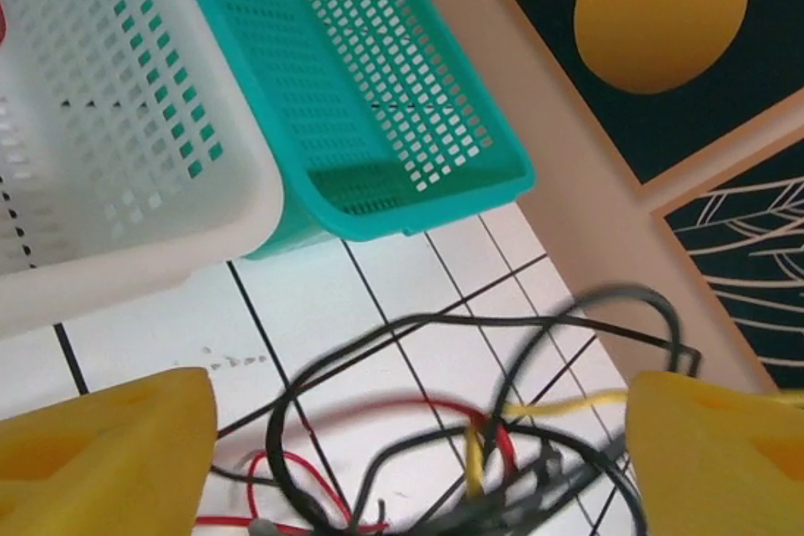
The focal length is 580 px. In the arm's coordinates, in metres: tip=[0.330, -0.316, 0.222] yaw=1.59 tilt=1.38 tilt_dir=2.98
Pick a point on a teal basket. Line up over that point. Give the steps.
Teal basket: at (389, 138)
Spot straight below the gripper: below the picture
Offset right in the picture ≈ 0.132 m
Offset up in the picture ≈ 0.365 m
Picture right, in the arm's axes = (cos(yaw), sin(yaw)) = (cos(1.59), sin(1.59)) = (-0.019, 1.000)
Picture up, in the arm's axes = (-sin(yaw), cos(yaw)) = (-1.000, -0.019)
Move = offset right × picture right + offset up × picture up = 0.132 × (-0.019, 1.000) + 0.365 × (-1.000, -0.019) = (-0.368, 0.125) m
Goal = tip + move = (0.330, -0.316) + (-0.368, 0.125) = (-0.038, -0.191) m
Distance to move = √((-0.368)² + 0.125²) = 0.389 m
Lined up before moving (within 0.02 m)? 0.389 ≥ 0.02, so no
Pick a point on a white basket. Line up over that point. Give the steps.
White basket: at (112, 169)
Spot straight below the gripper: below the picture
Offset right in the picture ≈ -0.047 m
Offset up in the picture ≈ 0.169 m
Picture right, in the arm's axes = (cos(yaw), sin(yaw)) = (cos(1.59), sin(1.59)) = (-0.019, 1.000)
Picture up, in the arm's axes = (-sin(yaw), cos(yaw)) = (-1.000, -0.019)
Move = offset right × picture right + offset up × picture up = -0.047 × (-0.019, 1.000) + 0.169 × (-1.000, -0.019) = (-0.168, -0.050) m
Goal = tip + move = (0.330, -0.316) + (-0.168, -0.050) = (0.162, -0.366) m
Distance to move = √((-0.168)² + (-0.050)²) = 0.175 m
Lined up before moving (within 0.02 m)? 0.175 ≥ 0.02, so no
